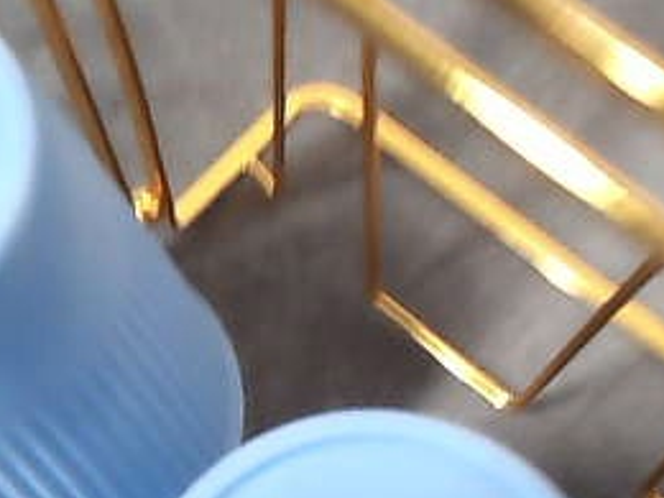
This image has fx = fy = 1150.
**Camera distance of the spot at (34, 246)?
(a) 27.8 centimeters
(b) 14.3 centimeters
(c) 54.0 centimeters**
b

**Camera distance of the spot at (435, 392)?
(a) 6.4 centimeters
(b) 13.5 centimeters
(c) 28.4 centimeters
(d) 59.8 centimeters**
c

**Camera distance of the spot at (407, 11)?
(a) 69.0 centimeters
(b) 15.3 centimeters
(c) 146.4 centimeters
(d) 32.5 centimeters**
d

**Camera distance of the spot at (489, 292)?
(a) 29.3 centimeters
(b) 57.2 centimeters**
a

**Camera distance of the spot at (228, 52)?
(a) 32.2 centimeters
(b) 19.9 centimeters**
a

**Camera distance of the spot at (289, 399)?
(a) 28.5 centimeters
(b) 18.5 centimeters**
a

